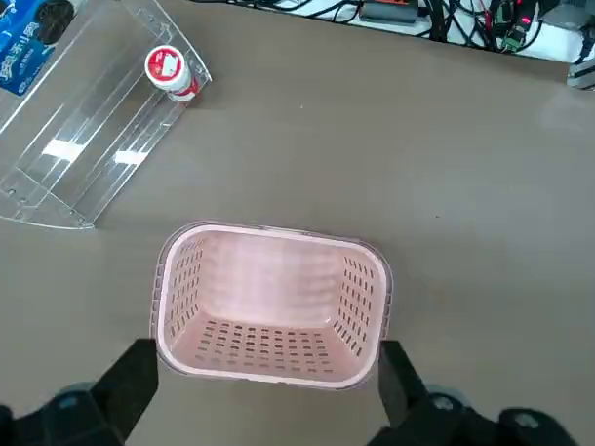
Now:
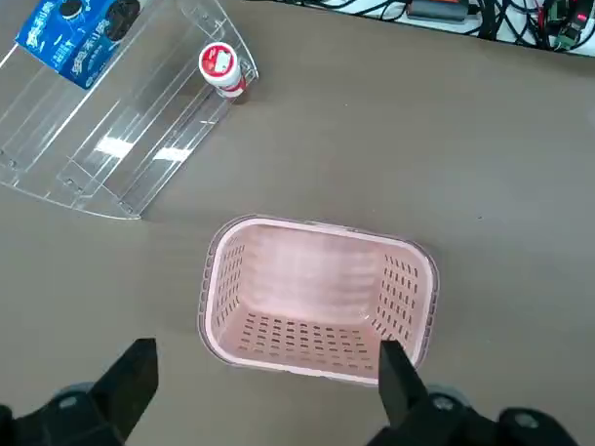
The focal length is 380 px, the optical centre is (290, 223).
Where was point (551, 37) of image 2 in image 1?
[498, 39]
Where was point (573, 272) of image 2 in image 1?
[526, 267]
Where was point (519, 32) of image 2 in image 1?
[468, 34]
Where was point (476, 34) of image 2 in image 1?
[427, 36]
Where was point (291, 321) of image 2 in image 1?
[252, 327]
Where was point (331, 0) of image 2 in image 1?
[283, 2]
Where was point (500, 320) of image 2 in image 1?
[460, 317]
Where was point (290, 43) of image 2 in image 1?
[243, 45]
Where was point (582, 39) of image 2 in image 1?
[527, 41]
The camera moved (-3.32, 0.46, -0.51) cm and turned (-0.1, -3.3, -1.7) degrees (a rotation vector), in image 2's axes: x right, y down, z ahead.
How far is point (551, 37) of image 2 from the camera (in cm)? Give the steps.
Match in image 1: (498, 39)
Lens distortion: small
Corrected for the turn = (498, 39) rotated by (0.1, 3.3, 1.7) degrees = (533, 39)
Disparity in x = 533 - 551 = -18 px
Pixels from centre = 533 - 290 = 243 px
Depth = (focal length * move right - pixels from centre * move ahead) / disparity = (380 * (-3.32) - 243 * (-0.51)) / (-18) = (-1261.6 - (-123.93)) / (-18) = -1137.67 / (-18) = 63.2 cm
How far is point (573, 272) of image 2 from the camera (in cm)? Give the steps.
Match in image 1: (526, 267)
Lens distortion: small
Corrected for the turn = (526, 267) rotated by (0.1, 3.3, 1.7) degrees = (556, 276)
Disparity in x = 556 - 573 = -17 px
Pixels from centre = 556 - 290 = 266 px
Depth = (focal length * move right - pixels from centre * move ahead) / disparity = (380 * (-3.32) - 266 * (-0.51)) / (-17) = (-1261.6 - (-135.66)) / (-17) = -1125.94 / (-17) = 66.2 cm
